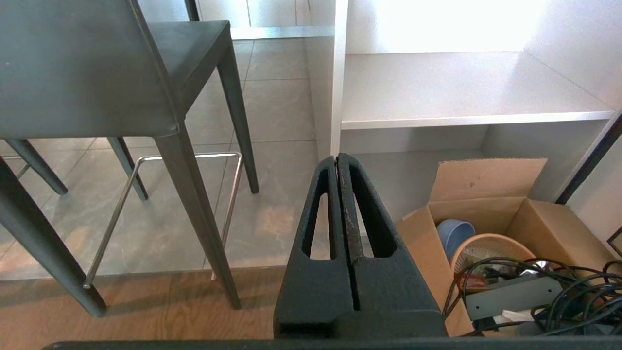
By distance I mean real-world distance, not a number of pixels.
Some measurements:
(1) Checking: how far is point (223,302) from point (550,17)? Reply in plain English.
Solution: About 106.2 centimetres apart.
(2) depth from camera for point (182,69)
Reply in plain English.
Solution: It's 51.2 centimetres away.
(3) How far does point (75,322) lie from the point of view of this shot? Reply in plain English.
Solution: Roughly 77.2 centimetres from the viewpoint.
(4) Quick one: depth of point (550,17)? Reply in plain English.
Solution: Somewhere near 73.0 centimetres.
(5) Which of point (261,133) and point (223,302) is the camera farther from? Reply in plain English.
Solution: That would be point (261,133).
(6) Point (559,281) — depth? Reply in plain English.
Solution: That's 57.3 centimetres.
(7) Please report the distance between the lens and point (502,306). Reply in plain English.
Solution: Looks like 58.3 centimetres.
